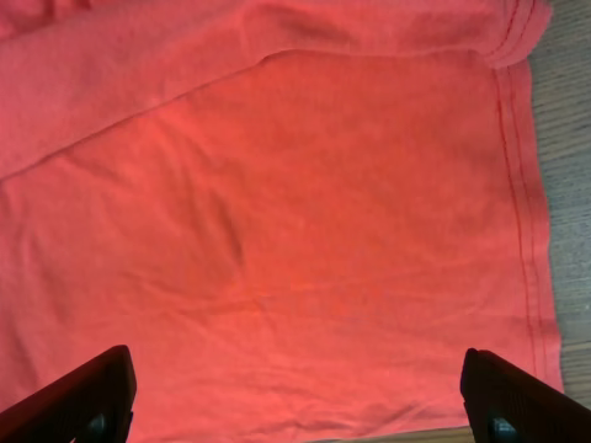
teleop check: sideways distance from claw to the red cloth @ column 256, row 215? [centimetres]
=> 2.9 cm to the left, roughly.
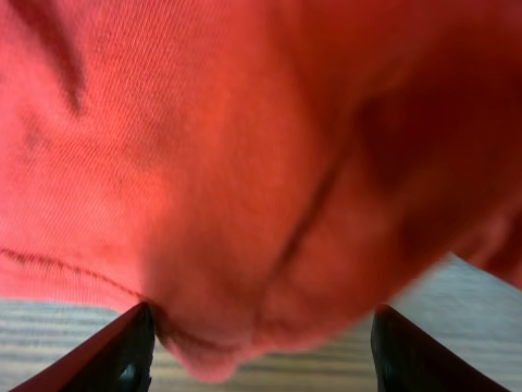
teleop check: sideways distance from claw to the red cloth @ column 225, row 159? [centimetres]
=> 0.9 cm to the left, roughly.
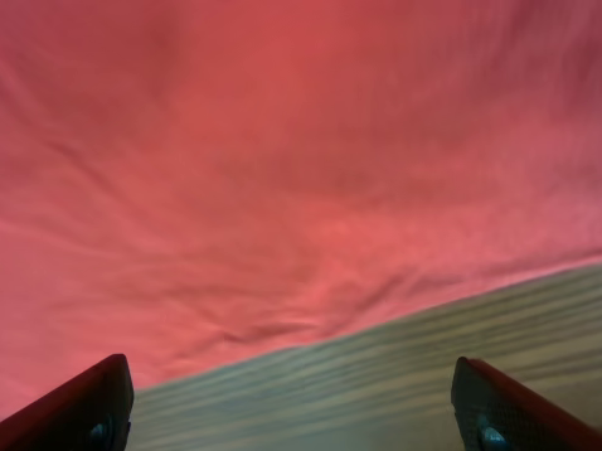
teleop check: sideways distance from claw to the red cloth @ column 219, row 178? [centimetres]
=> 2.7 cm to the left, roughly.
